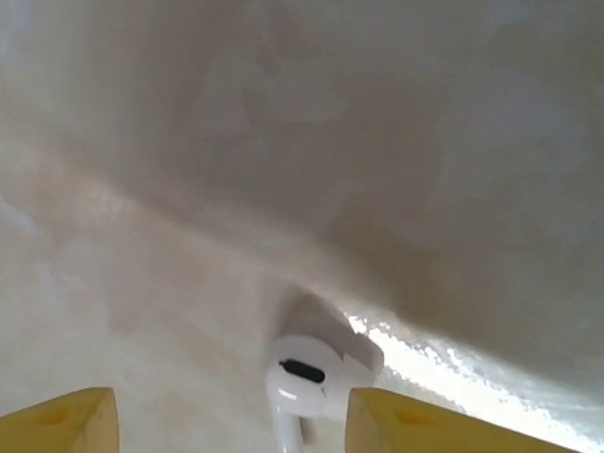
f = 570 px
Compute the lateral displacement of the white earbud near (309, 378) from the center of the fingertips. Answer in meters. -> 0.015 m right.
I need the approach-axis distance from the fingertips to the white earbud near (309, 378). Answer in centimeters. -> 1.5 cm.
